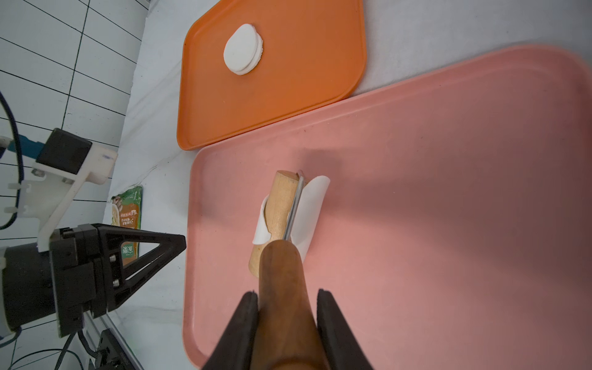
[INFO] the surface at column 255, row 32 distance from viewpoint: 28 centimetres
[INFO] the surface at column 213, row 256 distance from the surface at column 437, row 322: 25 centimetres
[INFO] nearest pick (the surface at column 157, row 99, the surface at column 283, row 28): the surface at column 283, row 28
[INFO] closest to lens, the surface at column 508, row 225 or the surface at column 82, row 311: the surface at column 508, row 225
[INFO] viewer distance to the surface at column 437, row 322: 15 centimetres
[INFO] dist the surface at column 82, row 311 to the surface at column 255, row 32: 33 centimetres
[INFO] the surface at column 213, row 256 depth estimate: 28 centimetres
